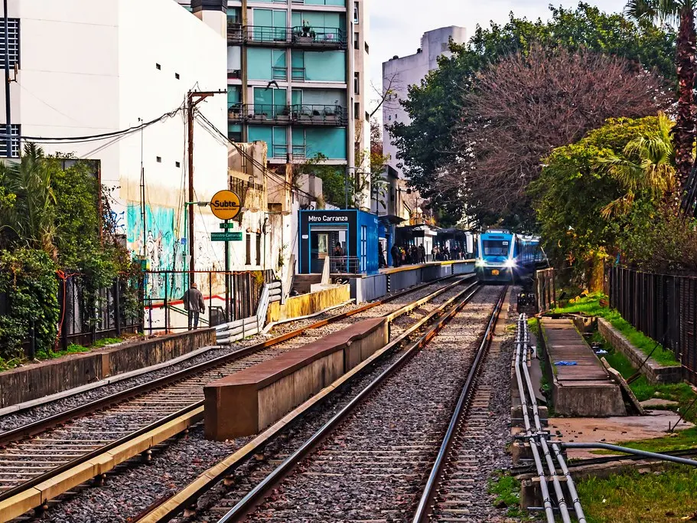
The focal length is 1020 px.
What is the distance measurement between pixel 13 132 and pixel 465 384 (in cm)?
1826

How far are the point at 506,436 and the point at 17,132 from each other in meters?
22.2

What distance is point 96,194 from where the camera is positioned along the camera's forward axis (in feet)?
94.3

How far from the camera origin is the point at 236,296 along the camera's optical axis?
2987cm

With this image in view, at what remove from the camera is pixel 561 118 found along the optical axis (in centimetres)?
5109

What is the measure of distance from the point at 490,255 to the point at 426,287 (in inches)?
182

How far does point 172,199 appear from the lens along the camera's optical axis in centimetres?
3637

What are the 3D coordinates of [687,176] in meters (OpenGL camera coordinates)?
(9.35, 2.34, -28.08)

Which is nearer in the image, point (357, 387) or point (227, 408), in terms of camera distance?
point (227, 408)

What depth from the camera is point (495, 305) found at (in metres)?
44.7

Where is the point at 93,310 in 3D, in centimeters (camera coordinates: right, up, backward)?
(-590, -113, -2348)

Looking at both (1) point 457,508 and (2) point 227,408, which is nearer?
(1) point 457,508

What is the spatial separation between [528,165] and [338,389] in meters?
36.8

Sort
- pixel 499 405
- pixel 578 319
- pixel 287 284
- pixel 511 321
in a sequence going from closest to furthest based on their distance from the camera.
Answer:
pixel 499 405 → pixel 578 319 → pixel 511 321 → pixel 287 284

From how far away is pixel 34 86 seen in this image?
103 ft

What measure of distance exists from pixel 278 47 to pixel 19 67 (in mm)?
50004

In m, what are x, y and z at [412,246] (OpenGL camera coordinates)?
(4.91, 1.11, -77.59)

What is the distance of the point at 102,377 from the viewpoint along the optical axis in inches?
779

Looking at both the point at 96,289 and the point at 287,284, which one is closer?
the point at 96,289

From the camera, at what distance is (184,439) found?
13332mm

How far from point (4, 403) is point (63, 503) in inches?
271

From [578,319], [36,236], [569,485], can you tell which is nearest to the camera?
[569,485]

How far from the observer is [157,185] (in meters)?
35.0
